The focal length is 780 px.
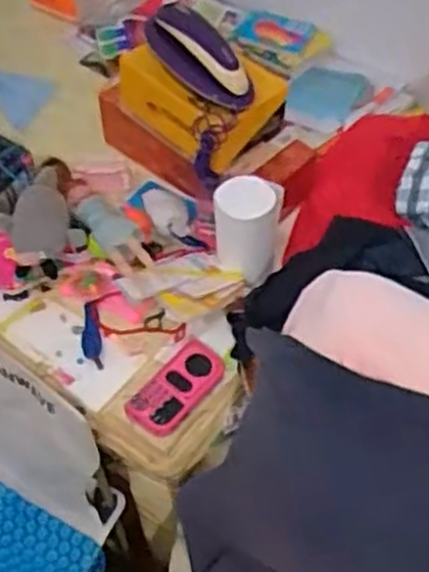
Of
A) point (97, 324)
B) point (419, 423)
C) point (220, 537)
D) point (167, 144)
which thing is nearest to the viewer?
point (419, 423)

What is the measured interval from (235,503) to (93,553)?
0.336 m

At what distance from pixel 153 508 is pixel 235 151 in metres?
0.529

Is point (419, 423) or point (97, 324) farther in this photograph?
point (97, 324)

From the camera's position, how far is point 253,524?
90.6cm

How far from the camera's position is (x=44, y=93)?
1554 mm

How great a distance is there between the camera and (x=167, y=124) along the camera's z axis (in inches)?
47.38

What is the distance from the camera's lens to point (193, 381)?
98.6cm

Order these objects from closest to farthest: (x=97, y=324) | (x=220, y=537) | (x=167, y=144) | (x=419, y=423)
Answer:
(x=419, y=423) < (x=220, y=537) < (x=97, y=324) < (x=167, y=144)

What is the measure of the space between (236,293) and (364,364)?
29.9 cm

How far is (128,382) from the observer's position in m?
1.015

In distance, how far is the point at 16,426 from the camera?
1160 mm

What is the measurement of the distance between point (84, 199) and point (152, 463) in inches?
17.57

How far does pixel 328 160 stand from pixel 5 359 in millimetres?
603

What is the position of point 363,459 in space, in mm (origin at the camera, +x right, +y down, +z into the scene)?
(161, 187, 821)

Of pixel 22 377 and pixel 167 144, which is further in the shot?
pixel 167 144

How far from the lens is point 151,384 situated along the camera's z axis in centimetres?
98.7

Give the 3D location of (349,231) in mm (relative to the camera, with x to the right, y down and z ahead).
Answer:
(202, -80, 1169)

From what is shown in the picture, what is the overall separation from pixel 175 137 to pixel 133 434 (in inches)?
18.69

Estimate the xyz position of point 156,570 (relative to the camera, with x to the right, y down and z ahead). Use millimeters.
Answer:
(-101, 493, 1305)

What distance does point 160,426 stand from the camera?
0.953 meters

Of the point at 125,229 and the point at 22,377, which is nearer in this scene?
the point at 22,377

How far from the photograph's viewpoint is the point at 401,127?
1.225m
